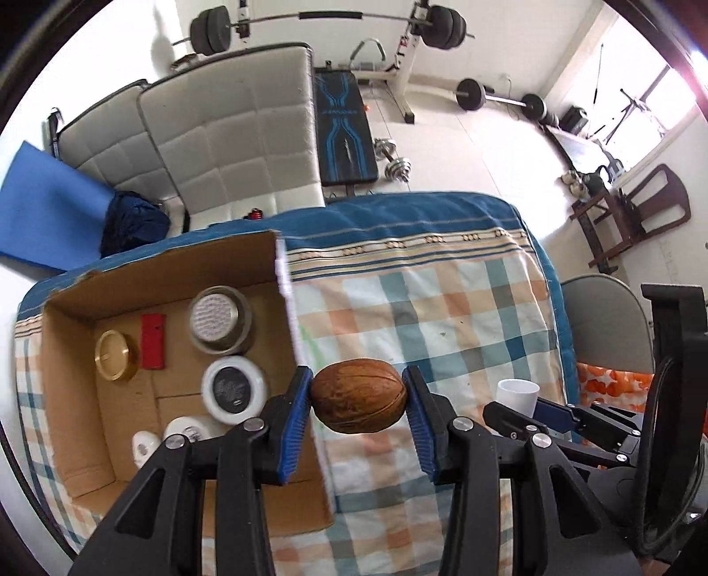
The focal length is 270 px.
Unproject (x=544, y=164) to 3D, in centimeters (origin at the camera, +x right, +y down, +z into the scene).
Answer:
(145.9, -106.3, 152.7)

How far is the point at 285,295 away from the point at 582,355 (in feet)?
1.60

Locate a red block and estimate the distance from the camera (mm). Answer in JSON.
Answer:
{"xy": [153, 341], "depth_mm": 266}

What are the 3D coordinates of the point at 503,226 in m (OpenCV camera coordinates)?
(0.213, -0.108, 0.340)

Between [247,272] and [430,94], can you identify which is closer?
[247,272]

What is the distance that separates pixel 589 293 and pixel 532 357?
0.575 feet

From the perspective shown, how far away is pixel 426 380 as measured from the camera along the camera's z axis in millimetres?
302

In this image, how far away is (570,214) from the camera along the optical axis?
4.633 ft

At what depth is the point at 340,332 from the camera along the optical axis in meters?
0.31

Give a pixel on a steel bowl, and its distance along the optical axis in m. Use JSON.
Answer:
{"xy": [219, 319], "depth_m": 0.237}

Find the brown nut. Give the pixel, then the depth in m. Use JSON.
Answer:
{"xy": [358, 401], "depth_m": 0.095}

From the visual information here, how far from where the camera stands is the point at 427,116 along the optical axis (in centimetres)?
150.4

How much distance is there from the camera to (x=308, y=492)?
22.2 centimetres

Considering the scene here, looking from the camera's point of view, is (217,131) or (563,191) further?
(563,191)

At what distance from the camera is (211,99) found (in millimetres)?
396

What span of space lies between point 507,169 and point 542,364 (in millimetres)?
1668

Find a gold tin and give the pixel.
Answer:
[110,356]

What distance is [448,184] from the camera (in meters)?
1.34

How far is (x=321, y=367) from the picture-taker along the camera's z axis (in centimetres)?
29.6

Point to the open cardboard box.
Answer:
(75, 398)

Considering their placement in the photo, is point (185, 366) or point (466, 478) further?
point (185, 366)

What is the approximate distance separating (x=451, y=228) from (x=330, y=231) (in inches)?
6.23
